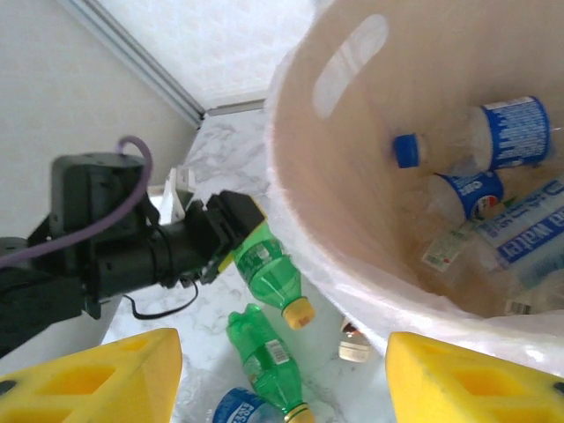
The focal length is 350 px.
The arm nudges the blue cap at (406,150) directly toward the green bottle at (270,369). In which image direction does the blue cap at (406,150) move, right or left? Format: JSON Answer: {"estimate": "left"}
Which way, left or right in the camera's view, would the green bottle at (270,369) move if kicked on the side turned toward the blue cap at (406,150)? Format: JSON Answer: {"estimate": "left"}
